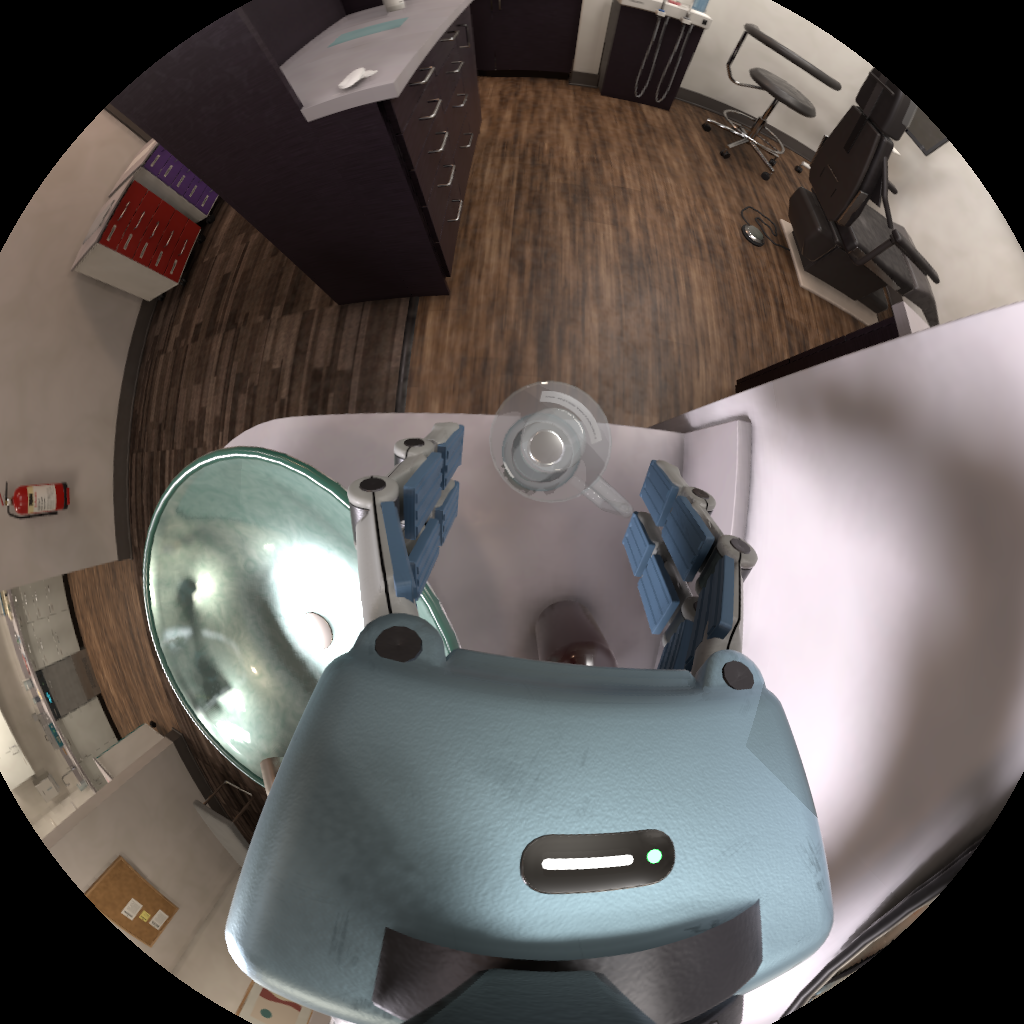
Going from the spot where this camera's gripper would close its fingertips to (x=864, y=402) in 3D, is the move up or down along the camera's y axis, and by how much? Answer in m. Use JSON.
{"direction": "up", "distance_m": 0.066}

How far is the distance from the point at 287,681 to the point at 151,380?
92.07 inches

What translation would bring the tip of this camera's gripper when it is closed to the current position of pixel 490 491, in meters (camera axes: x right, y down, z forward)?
(-0.041, -0.019, 0.240)

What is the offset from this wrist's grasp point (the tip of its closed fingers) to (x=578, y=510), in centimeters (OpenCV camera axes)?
(5.9, 0.2, 24.1)

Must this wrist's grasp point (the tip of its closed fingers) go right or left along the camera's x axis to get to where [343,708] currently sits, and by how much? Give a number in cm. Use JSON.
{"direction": "left", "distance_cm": 3.9}

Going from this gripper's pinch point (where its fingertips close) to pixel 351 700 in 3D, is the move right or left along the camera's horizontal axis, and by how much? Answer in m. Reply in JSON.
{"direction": "left", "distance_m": 0.039}

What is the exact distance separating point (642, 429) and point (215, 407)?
1.869 m

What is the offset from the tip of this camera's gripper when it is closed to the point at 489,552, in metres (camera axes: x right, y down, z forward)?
(-0.043, 0.051, 0.246)

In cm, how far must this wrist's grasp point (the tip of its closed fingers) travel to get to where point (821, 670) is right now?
22.8

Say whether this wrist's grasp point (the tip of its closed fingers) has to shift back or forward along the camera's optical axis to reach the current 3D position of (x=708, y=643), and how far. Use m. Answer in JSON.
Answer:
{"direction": "back", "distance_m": 0.081}

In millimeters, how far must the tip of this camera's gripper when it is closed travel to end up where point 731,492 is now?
228

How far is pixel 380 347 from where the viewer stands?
118.9 cm

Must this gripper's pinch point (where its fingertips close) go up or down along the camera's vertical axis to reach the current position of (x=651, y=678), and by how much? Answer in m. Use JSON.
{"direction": "down", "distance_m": 0.034}

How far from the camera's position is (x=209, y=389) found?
1203 mm

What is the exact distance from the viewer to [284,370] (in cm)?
119.7

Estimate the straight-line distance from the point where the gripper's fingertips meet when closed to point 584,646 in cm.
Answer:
18.5

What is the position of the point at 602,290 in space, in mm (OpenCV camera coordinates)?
(362, -887, 1158)

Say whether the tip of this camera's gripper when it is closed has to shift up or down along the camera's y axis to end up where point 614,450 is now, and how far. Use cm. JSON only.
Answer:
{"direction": "up", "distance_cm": 6.7}

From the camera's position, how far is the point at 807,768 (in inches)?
5.16

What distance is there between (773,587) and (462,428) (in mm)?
271
